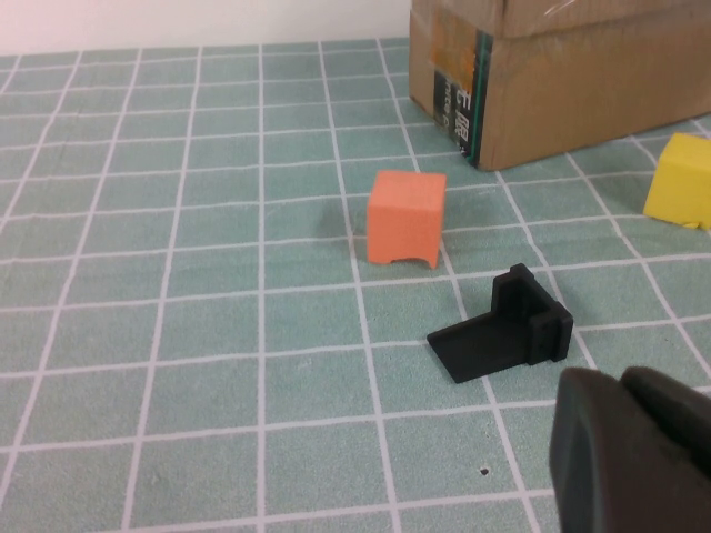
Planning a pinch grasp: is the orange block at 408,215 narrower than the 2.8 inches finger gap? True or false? true
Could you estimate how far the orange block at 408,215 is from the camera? 12.9 inches
